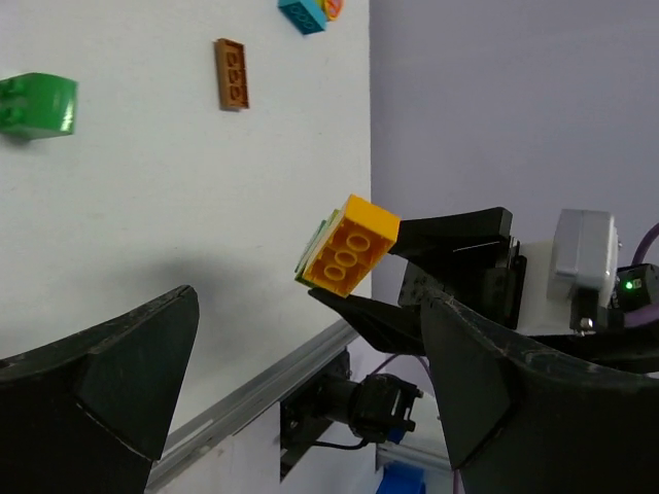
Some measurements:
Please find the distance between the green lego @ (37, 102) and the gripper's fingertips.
0.203 m
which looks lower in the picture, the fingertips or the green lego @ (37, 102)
the fingertips
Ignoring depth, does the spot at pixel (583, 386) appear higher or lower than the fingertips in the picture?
lower
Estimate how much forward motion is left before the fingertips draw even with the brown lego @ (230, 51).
0.322 m
